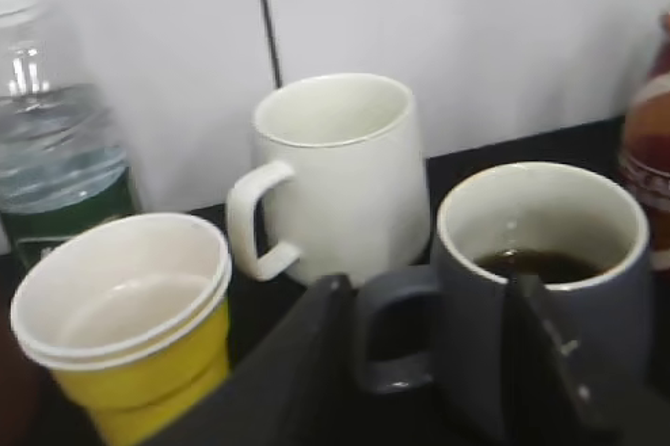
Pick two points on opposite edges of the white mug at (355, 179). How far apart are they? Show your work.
True span: about 9.6 cm
Endpoints: (240, 179), (425, 179)
Span in the image = 425 - 240 = 185 px
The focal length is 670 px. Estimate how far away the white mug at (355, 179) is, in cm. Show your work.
Distance from the camera = focal length * true span / span in the image = 670 * 9.6 / 185 = 34.8 cm
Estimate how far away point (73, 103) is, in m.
0.307
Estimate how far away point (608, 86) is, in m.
0.478
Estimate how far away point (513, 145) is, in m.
0.462
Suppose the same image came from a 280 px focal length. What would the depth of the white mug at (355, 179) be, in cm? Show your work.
Distance from the camera = focal length * true span / span in the image = 280 * 9.6 / 185 = 14.5 cm
